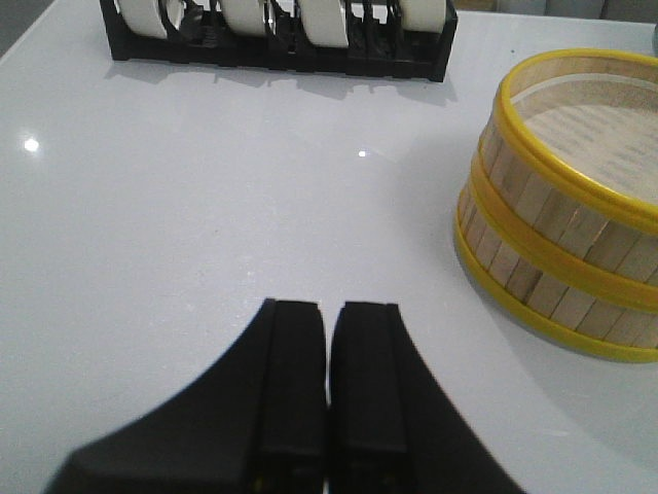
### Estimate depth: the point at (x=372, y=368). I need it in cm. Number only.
9.3

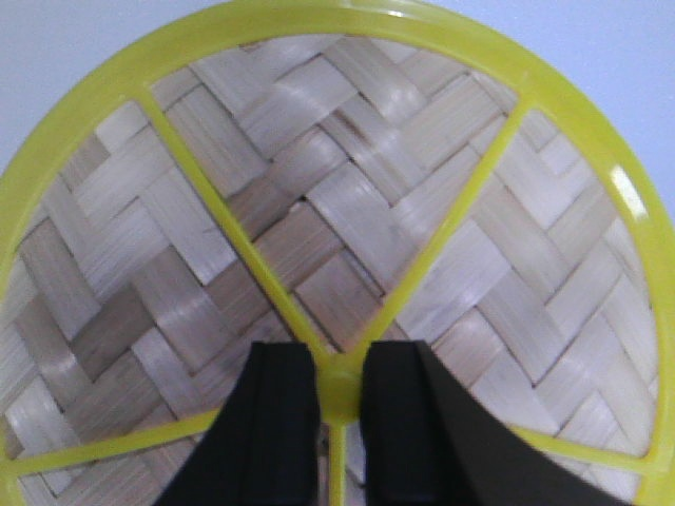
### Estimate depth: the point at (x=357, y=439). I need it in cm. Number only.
12.5

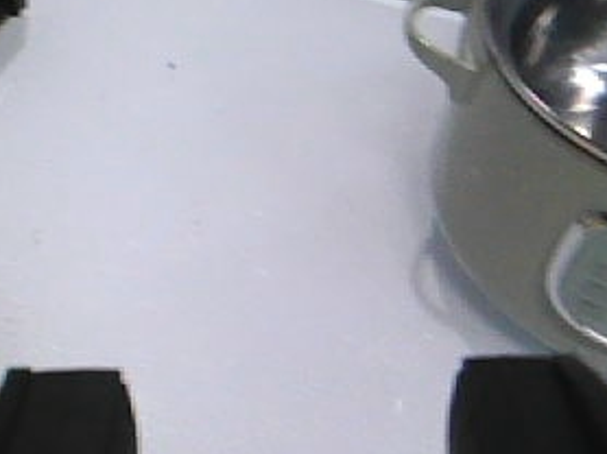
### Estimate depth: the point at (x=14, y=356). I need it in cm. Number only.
52.3

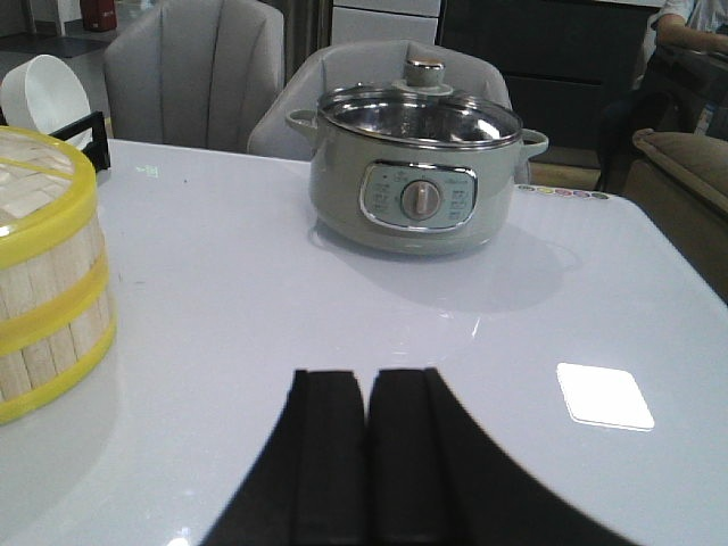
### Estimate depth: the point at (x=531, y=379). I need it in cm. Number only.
46.2

